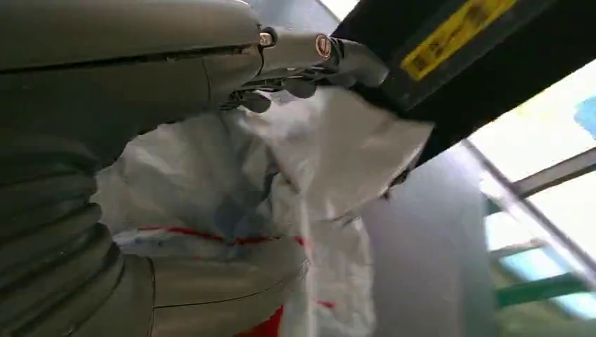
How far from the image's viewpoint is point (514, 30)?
0.169 metres

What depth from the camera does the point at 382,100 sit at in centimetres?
22.4

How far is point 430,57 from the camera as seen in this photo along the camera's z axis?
0.196 m

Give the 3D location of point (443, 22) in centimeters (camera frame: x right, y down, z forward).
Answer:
(8.5, -9.1, 18.4)

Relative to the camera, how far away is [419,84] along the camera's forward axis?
0.206m

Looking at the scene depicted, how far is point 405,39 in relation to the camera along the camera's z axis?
0.199 m

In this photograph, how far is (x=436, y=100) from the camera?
0.206 meters

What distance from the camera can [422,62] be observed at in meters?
0.200

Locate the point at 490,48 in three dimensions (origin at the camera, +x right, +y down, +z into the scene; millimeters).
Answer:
(111, -72, 178)

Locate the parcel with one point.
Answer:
(232,182)

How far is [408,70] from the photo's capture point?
20.6 centimetres
